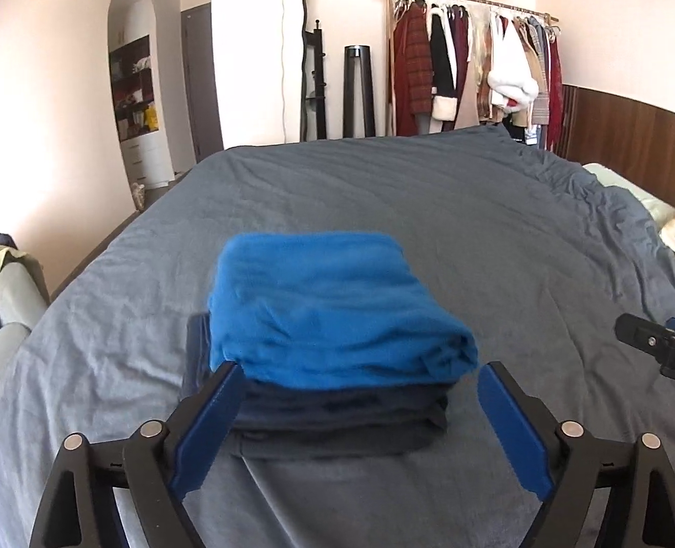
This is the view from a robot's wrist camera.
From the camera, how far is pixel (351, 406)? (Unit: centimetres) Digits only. 26.8
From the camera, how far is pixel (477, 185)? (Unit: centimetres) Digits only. 84.8
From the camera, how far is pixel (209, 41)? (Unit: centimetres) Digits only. 248.4
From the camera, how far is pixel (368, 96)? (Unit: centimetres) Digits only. 156.7
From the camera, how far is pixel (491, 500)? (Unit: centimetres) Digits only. 20.5
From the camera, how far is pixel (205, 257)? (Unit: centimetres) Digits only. 60.0
